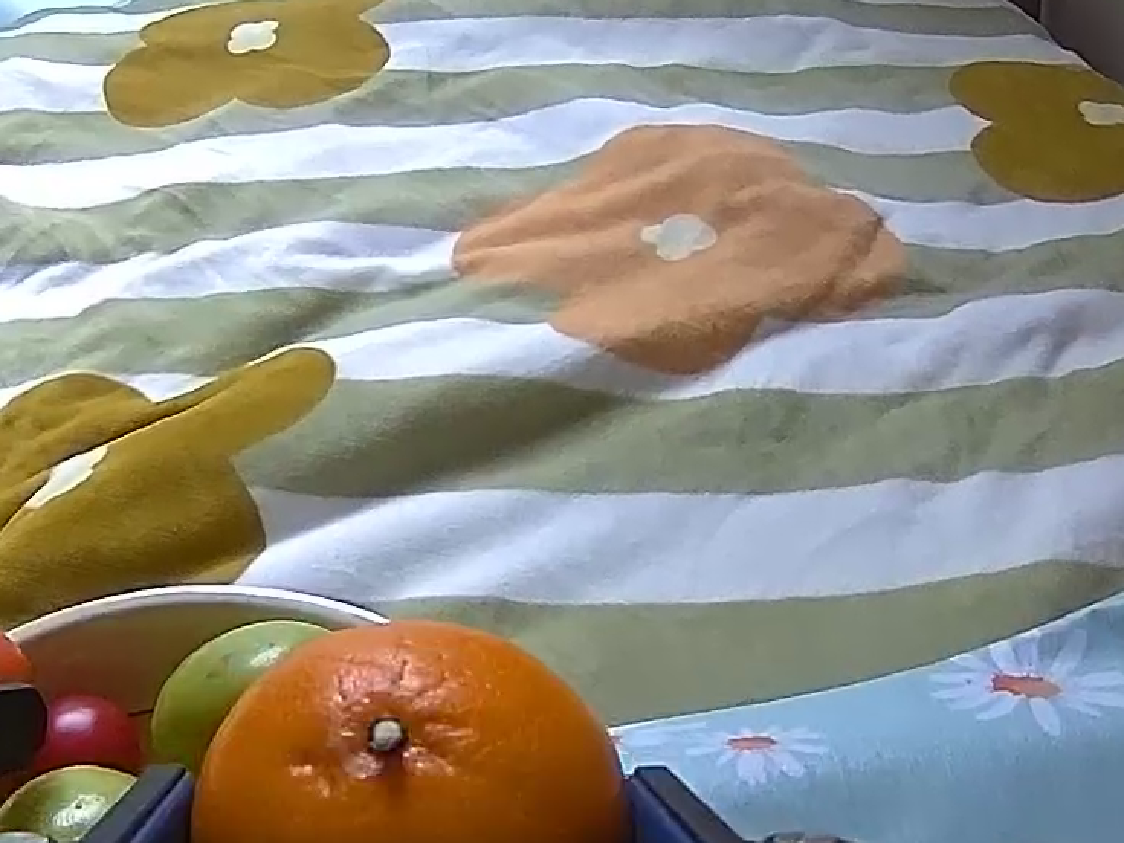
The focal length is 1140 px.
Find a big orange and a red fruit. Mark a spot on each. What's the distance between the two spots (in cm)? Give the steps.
Big orange: pixel (408, 808), depth ≈ 11.7 cm
Red fruit: pixel (86, 726), depth ≈ 26.8 cm
Gap across the image ≈ 8.0 cm
Depth gap = 26.8 − 11.7 = 15.1 cm
Straight-line distance = √(gap across the image² + depth gap²) = √(8.0² + 15.1²) = 17.1 cm
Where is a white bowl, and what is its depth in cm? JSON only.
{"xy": [121, 643], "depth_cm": 28.3}
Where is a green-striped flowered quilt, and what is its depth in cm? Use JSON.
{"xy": [713, 319], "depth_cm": 64.6}
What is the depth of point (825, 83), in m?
0.843
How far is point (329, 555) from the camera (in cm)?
56.8
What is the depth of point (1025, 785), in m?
0.252
